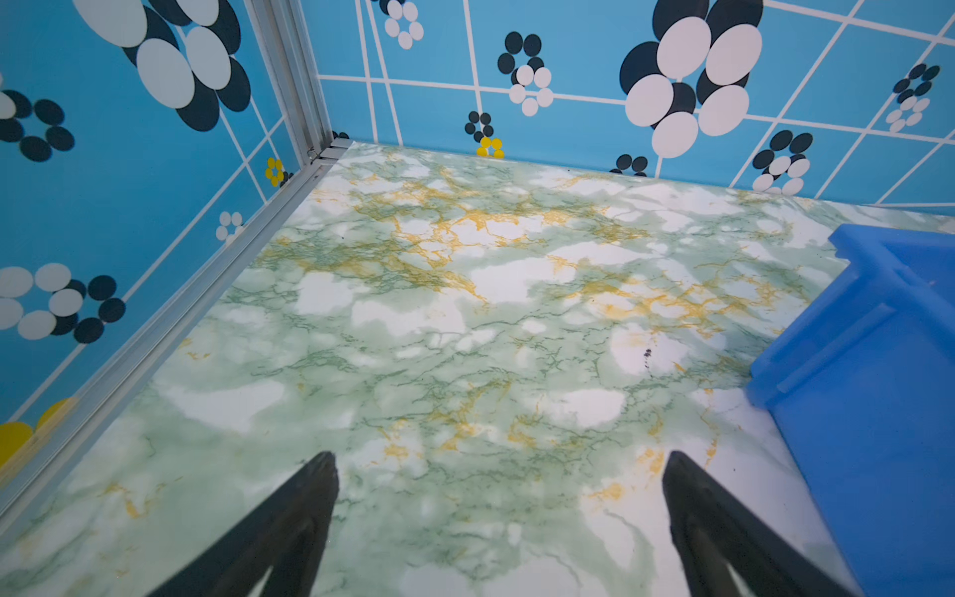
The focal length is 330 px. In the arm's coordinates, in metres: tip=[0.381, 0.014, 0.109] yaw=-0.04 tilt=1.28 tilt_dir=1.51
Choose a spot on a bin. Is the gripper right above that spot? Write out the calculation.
Bin: at (878, 413)
Where the gripper would land: (468, 558)
Gap right in the image ≈ 0.190 m
Gap up in the image ≈ 0.042 m
Image right, in the arm's axes = (cos(yaw), sin(yaw)) = (cos(-0.04), sin(-0.04)) = (0.999, -0.040)
Image up, in the arm's axes = (-sin(yaw), cos(yaw)) = (0.040, 0.999)
Move = gap right × image right + gap up × image up = 0.190 × (0.999, -0.040) + 0.042 × (0.040, 0.999) = (0.191, 0.034) m
Target = tip + move = (0.381, 0.014) + (0.191, 0.034) = (0.572, 0.048) m
Distance to move = √(0.191² + 0.034²) = 0.194 m
Lined up (within 0.02 m)? 0.194 ≥ 0.02, so no
